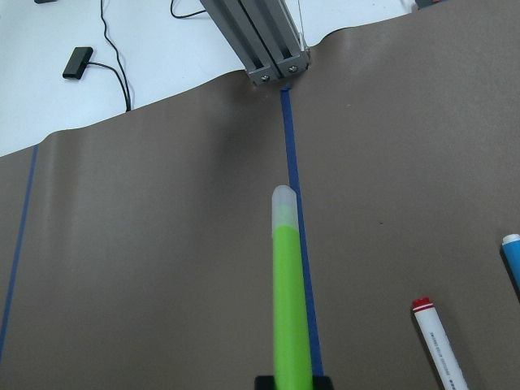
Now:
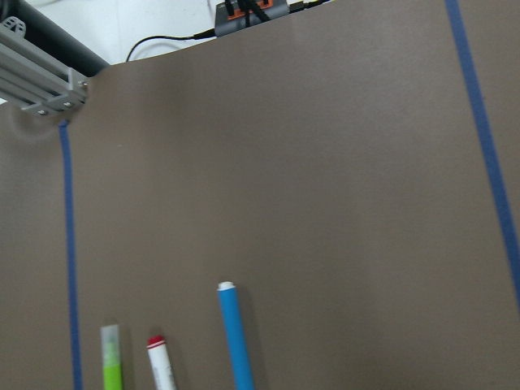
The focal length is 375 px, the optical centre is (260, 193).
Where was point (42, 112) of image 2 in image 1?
[265, 78]
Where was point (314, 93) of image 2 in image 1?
out of view
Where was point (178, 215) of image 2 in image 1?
[431, 166]
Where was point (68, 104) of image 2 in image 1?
[293, 68]
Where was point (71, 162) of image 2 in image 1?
[292, 124]
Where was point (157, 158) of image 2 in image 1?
[397, 112]
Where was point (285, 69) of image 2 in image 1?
out of view
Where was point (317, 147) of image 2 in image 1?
out of view
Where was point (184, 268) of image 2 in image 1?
[447, 222]
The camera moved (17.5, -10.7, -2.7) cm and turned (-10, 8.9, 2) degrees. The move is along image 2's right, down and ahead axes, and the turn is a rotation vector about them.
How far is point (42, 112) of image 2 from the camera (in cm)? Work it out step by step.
In image 1: (265, 78)
Lens distortion: small
With the camera's turn undone = (265, 78) rotated by (10, -8.9, -2) degrees = (199, 1)
Disparity in x = 199 - 42 = 157 px
Pixels from centre = 199 - 260 = -61 px
Depth = (focal length * move right - pixels from centre * move ahead) / disparity = (375 * 17.5 - (-61) * (-2.7)) / 157 = (6562.5 - 164.7) / 157 = 6397.8 / 157 = 40.8 cm
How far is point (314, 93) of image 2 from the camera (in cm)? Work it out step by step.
In image 1: out of view, so can't triangulate
Depth by eye: about 34.8 cm
